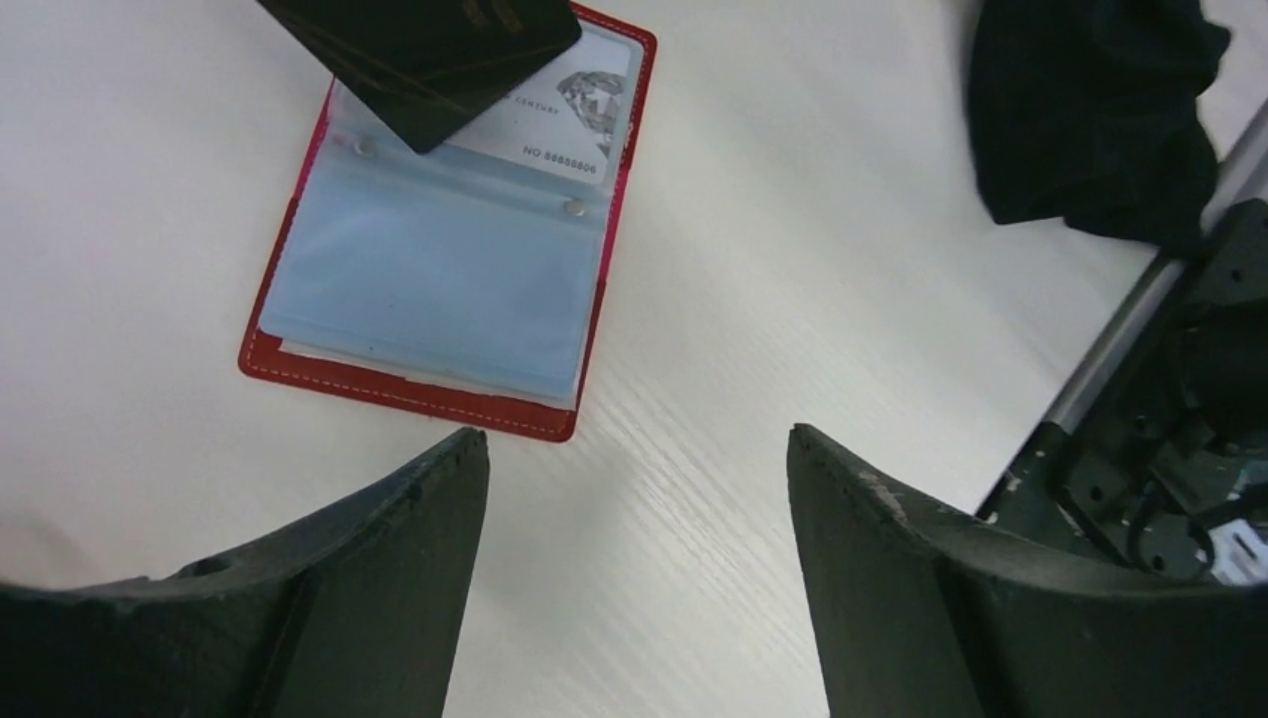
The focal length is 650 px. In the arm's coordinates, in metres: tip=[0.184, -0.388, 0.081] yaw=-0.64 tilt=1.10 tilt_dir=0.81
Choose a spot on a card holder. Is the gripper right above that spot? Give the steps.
Card holder: pixel (429, 299)
Where the gripper would land: (586, 459)
Error right in the image ≈ -0.053 m
Error up in the image ≈ 0.049 m
Image right, in the arm's axes = (cos(yaw), sin(yaw)) = (cos(-0.64), sin(-0.64)) = (0.802, -0.597)
Image up, in the arm's axes = (-sin(yaw), cos(yaw)) = (0.597, 0.802)
Move = error right · image right + error up · image up = -0.053 · (0.802, -0.597) + 0.049 · (0.597, 0.802) = (-0.013, 0.071) m
Target = tip + move = (0.184, -0.388) + (-0.013, 0.071) = (0.171, -0.317) m
Length of the move = √((-0.013)² + 0.071²) = 0.072 m
Lined up (within 0.02 m)? 0.072 ≥ 0.02, so no
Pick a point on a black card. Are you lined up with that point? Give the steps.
Black card: pixel (429, 56)
Where the gripper would land: (586, 459)
Error right in the image ≈ -0.051 m
Error up in the image ≈ 0.087 m
Image right, in the arm's axes = (cos(yaw), sin(yaw)) = (cos(-0.64), sin(-0.64)) = (0.802, -0.597)
Image up, in the arm's axes = (-sin(yaw), cos(yaw)) = (0.597, 0.802)
Move = error right · image right + error up · image up = -0.051 · (0.802, -0.597) + 0.087 · (0.597, 0.802) = (0.011, 0.100) m
Target = tip + move = (0.184, -0.388) + (0.011, 0.100) = (0.195, -0.288) m
Length of the move = √(0.011² + 0.100²) = 0.101 m
Lined up (within 0.02 m)? 0.101 ≥ 0.02, so no
